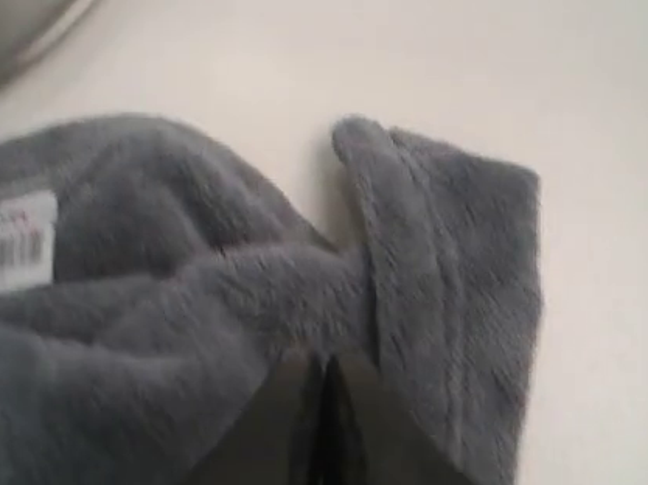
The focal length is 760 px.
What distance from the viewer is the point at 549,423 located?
250 millimetres

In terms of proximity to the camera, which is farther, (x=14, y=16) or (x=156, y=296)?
(x=14, y=16)

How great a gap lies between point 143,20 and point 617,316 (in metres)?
0.199

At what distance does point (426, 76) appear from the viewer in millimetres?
281

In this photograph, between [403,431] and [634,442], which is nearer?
[403,431]

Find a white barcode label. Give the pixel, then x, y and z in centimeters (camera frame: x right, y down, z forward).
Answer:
(8, 246), at (-9.9, 0.1, 24.0)

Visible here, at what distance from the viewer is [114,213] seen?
239 millimetres

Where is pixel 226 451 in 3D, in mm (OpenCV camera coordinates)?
(-11, 23, 84)

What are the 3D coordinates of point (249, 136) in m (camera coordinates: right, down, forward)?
(-0.027, -0.038, 0.273)

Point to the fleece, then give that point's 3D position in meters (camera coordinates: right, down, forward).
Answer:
(160,310), at (-0.046, 0.019, 0.217)

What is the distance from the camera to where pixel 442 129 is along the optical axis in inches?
10.84

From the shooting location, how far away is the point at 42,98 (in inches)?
10.86

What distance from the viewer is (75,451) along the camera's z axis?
7.34 inches

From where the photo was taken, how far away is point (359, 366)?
11.0cm

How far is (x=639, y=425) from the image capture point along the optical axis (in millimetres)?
250

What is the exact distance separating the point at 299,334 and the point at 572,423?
3.78 inches

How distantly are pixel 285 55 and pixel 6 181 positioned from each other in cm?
10.8

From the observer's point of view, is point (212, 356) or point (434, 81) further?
point (434, 81)

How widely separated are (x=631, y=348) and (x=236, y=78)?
6.51 inches
